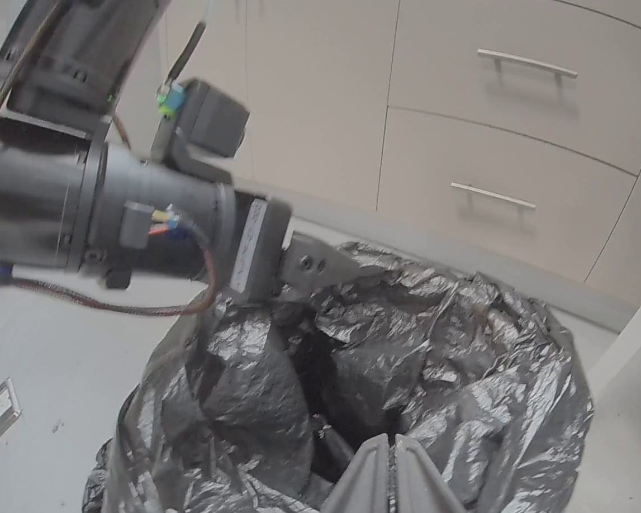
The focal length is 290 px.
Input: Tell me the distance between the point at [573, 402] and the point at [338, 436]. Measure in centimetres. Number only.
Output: 16.1
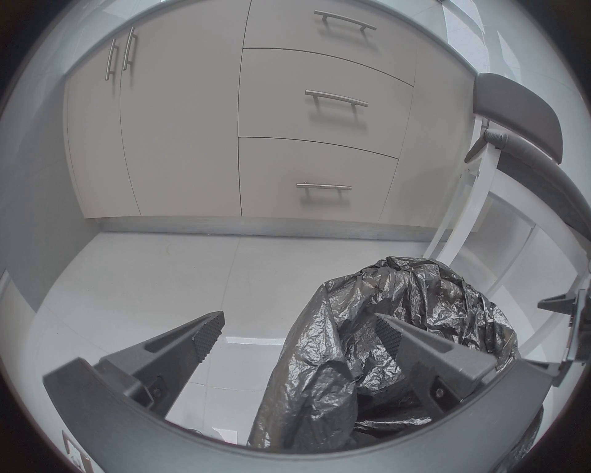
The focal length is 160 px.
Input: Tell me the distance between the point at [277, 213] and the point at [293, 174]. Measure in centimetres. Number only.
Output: 12.3
